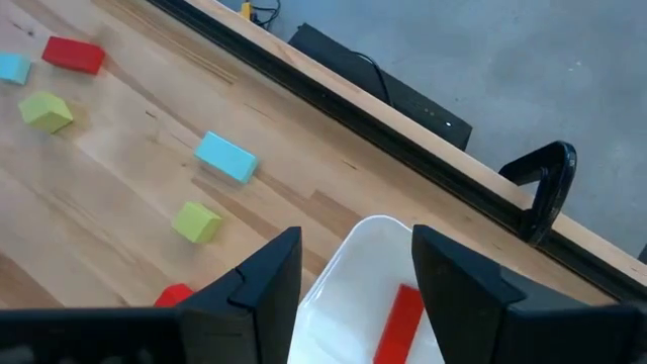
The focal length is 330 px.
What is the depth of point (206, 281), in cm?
33.9
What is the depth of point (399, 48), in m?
1.300
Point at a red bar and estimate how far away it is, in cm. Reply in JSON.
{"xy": [397, 323], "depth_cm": 30.4}
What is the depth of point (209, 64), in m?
0.380
